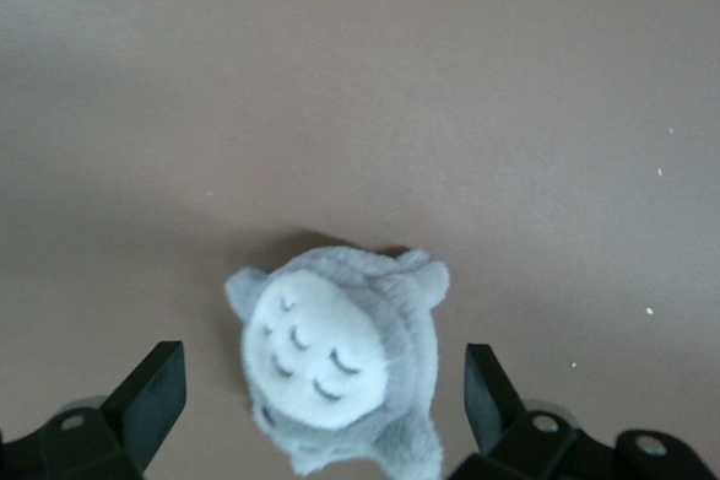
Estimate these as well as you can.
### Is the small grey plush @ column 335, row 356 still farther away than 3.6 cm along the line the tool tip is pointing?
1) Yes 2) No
2)

